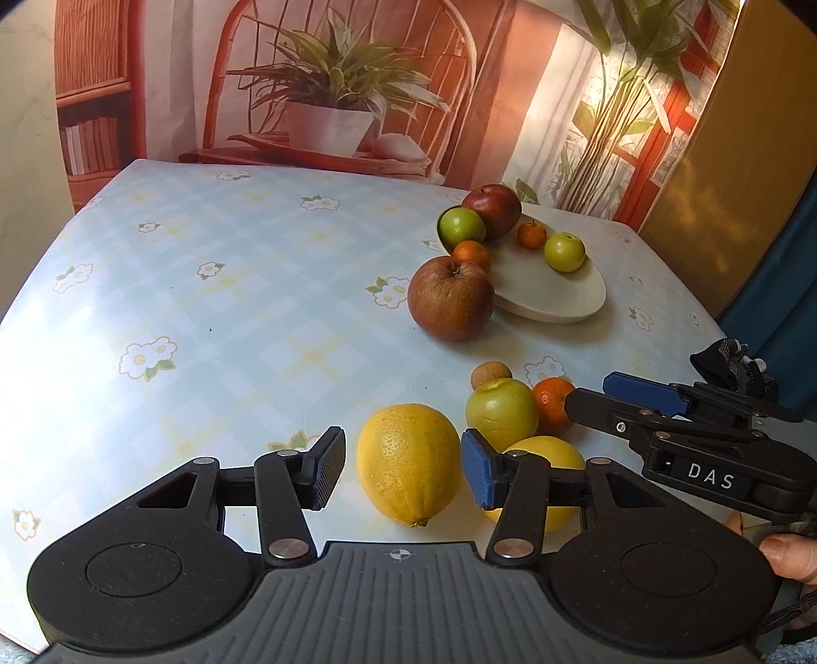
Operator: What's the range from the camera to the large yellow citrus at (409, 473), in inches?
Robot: 5.9
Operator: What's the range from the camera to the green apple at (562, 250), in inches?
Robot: 15.2
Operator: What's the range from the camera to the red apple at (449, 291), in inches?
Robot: 10.4
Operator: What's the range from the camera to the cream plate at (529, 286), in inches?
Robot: 14.7
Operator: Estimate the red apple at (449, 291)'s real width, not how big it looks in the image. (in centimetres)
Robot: 6.4
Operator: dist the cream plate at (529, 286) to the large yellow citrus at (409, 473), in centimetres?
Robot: 28.1
